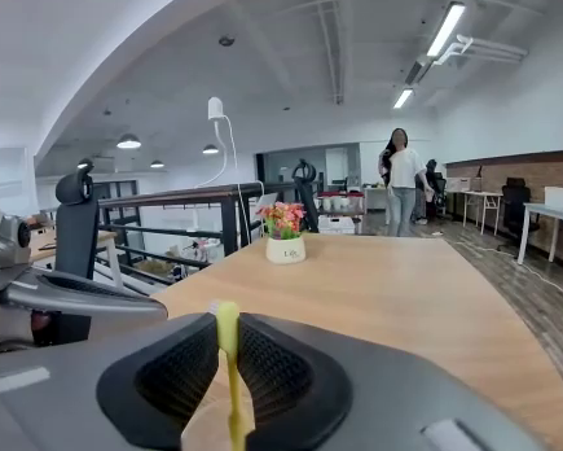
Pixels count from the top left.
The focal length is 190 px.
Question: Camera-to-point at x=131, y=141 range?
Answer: 309 centimetres

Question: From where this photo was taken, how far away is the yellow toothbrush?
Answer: 10 centimetres

